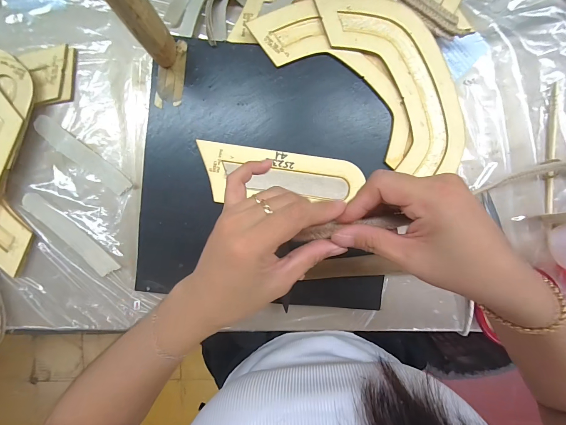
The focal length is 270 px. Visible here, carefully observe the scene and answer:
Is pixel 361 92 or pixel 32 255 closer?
pixel 361 92

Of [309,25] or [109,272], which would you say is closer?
[309,25]

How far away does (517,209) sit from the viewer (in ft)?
1.144

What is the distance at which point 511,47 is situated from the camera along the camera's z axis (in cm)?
33.1

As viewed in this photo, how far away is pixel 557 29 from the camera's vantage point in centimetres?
33.6

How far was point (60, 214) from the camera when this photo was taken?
0.341 metres

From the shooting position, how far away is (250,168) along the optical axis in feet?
0.707

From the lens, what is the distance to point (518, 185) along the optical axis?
34.6 centimetres

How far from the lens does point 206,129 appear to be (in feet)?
1.055

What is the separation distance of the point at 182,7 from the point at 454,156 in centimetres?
36.8

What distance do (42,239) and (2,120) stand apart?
0.148 meters

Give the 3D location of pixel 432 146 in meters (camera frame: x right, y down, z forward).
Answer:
(0.175, -0.078, 0.316)

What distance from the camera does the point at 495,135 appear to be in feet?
1.130

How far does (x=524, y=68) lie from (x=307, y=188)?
311 millimetres

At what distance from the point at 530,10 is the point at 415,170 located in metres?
0.251

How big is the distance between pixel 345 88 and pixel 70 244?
39.9 centimetres

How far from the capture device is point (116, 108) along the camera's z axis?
0.339 meters

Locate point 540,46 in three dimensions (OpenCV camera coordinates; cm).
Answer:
(32.1, -20.7, 33.6)

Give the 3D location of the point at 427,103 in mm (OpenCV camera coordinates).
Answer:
(168, -126, 313)

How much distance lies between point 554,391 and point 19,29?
67.4 cm

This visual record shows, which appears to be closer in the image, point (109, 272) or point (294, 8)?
point (294, 8)
